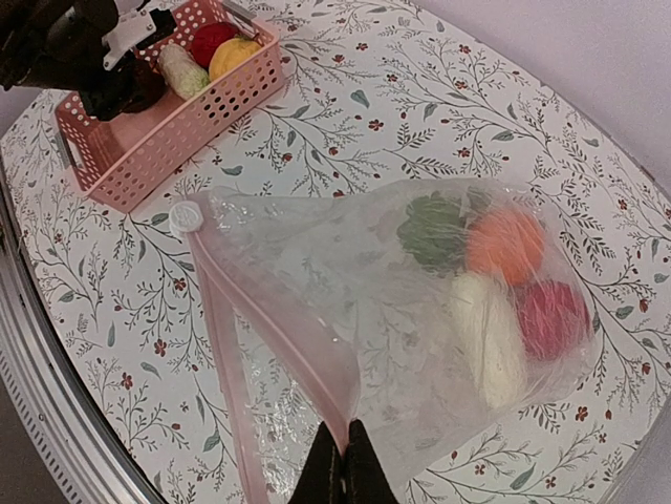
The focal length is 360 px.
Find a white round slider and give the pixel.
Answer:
(187, 215)

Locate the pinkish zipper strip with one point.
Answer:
(263, 314)

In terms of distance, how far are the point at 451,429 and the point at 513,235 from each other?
0.19m

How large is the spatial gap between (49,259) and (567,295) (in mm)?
646

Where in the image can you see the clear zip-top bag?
(346,272)

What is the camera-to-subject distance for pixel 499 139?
15.05 inches

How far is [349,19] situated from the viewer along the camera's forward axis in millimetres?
462

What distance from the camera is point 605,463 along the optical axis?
0.27 meters

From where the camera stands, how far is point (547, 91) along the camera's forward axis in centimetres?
39.9

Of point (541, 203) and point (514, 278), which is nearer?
point (514, 278)

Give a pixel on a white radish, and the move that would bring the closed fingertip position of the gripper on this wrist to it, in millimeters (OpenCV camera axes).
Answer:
(488, 336), offset (132, 24, 196)

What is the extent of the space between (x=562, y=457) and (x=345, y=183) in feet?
1.24

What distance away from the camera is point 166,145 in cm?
35.1

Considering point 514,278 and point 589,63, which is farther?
point 589,63

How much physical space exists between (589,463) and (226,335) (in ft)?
1.36

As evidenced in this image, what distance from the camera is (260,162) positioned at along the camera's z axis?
39.8 centimetres

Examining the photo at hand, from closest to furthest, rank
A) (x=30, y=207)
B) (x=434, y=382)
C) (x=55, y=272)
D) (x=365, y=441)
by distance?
(x=365, y=441)
(x=434, y=382)
(x=55, y=272)
(x=30, y=207)

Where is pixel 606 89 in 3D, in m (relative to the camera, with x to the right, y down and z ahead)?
(0.354, -0.210, 0.344)

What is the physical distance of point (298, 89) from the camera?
42.6 cm

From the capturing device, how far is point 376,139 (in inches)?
15.52

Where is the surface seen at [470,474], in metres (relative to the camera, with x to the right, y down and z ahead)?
(0.129, 0.218, 0.284)
